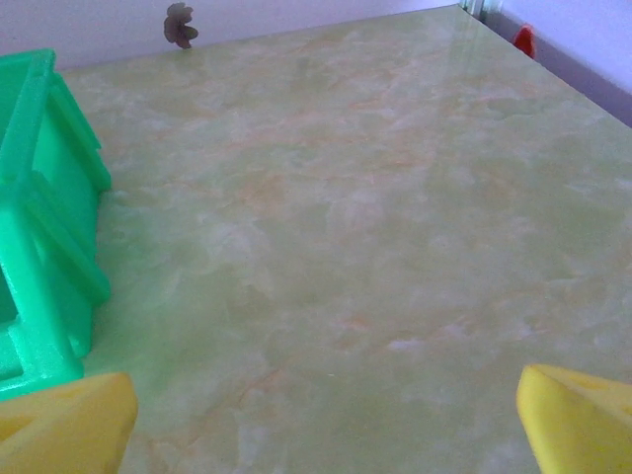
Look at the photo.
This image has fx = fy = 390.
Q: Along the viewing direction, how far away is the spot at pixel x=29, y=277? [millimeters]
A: about 131 mm
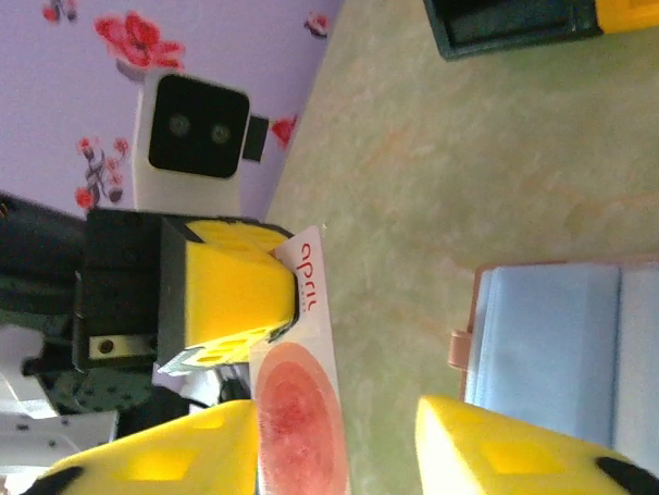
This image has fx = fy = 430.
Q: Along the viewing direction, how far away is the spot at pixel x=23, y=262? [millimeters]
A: about 207 mm
